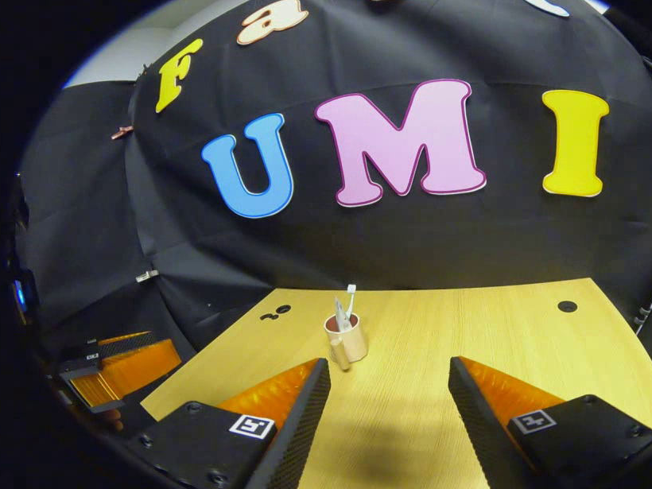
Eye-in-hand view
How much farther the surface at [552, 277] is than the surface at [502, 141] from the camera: 81 millimetres.
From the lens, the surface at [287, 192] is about 690 millimetres away.
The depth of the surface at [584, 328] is 301 millimetres.
